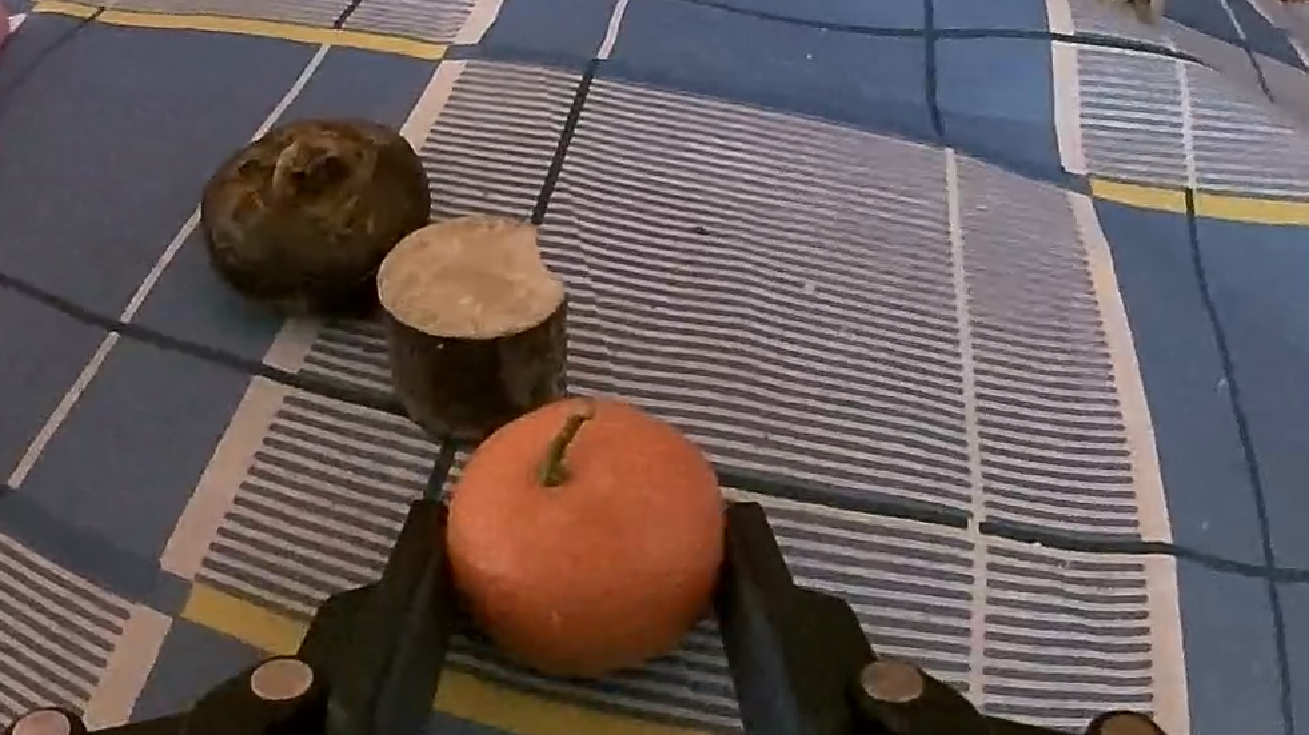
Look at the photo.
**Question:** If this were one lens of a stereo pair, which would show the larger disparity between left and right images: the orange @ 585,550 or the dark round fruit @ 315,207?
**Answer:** The orange

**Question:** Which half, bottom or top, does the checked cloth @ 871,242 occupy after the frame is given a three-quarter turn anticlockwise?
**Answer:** Bottom

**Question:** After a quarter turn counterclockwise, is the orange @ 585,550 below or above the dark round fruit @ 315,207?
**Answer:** Above

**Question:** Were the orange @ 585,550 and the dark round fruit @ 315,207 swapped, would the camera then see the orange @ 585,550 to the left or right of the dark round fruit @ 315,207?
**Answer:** Left

